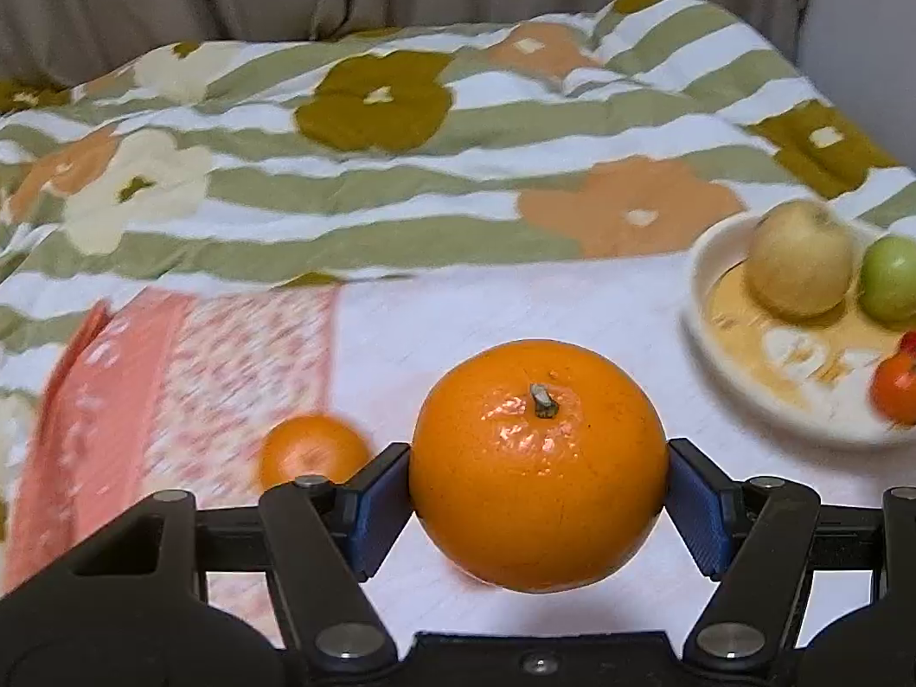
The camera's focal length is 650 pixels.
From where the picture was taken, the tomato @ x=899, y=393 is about 312 millimetres away.
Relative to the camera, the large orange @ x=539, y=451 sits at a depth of 123 millimetres.
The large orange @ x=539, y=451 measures 54 millimetres across.
